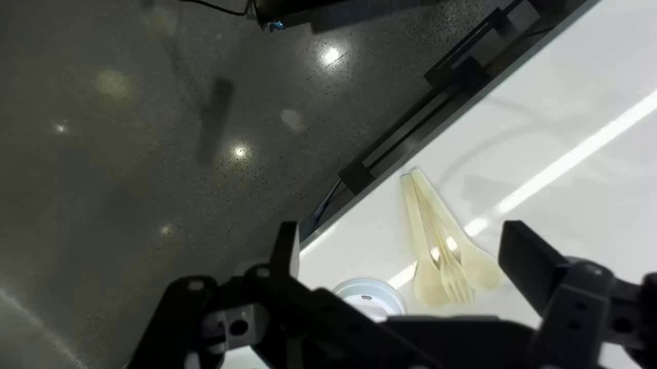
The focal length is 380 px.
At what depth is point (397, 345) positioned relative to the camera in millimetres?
76

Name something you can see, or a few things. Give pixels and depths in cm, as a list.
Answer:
- fork [456,280]: 38.6 cm
- spoon [430,287]: 39.7 cm

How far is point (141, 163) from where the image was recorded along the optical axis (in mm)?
1403

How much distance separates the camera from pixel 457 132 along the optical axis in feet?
1.15

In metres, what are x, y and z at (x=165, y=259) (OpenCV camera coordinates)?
(-0.667, 0.292, 1.510)

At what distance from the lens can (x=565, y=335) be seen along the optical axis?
8.0 cm

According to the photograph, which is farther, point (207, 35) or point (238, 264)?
point (238, 264)

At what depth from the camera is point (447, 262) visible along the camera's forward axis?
385 millimetres

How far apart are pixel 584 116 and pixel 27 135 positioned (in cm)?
179.5

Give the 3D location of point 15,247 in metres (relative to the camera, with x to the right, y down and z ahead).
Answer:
(-1.365, 0.264, 1.631)

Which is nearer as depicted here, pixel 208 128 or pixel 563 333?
pixel 563 333

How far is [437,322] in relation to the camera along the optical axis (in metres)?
0.10

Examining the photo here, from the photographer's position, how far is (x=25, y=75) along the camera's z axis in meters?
1.38

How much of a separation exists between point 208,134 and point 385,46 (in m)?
0.67

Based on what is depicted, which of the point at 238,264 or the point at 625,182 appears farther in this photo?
the point at 238,264

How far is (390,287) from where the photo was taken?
407 mm

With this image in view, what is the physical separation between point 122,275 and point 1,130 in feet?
2.39

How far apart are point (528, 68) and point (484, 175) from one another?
3.92 inches
